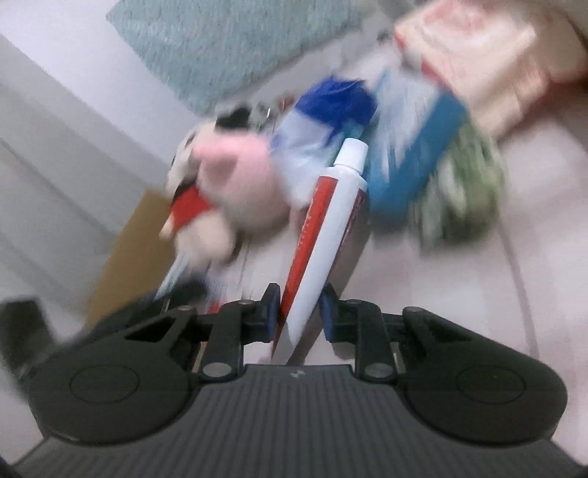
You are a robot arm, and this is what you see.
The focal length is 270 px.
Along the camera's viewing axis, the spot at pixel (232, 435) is 0.03 m out.
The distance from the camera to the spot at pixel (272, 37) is 1.31 m.
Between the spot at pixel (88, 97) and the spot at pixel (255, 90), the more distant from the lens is the spot at pixel (255, 90).
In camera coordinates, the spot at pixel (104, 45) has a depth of 1.16 m.
